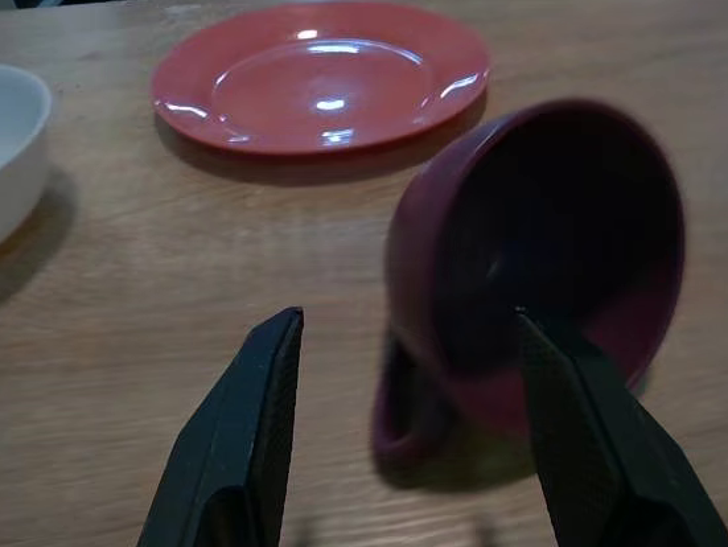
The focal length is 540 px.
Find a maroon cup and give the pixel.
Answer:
[533, 262]

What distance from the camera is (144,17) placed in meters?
0.44

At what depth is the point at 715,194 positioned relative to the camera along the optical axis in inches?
9.86

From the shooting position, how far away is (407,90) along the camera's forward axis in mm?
322

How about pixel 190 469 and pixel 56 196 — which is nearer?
pixel 190 469

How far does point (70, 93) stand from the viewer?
1.146 feet

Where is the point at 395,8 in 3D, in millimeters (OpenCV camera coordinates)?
(23, -194, 387)

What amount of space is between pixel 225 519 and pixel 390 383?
0.12 m

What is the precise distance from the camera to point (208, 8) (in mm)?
452

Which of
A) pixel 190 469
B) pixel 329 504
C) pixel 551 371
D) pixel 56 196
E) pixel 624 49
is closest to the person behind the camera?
pixel 190 469

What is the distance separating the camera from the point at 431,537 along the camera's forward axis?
0.500 feet

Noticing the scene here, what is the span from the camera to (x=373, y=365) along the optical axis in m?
0.19

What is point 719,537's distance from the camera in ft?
0.21

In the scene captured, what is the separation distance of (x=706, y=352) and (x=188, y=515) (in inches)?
7.51

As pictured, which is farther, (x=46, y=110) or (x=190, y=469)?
(x=46, y=110)

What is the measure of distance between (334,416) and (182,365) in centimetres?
6.0

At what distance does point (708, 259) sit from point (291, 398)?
0.20 m

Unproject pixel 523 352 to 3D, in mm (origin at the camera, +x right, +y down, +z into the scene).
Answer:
(30, 15, 103)
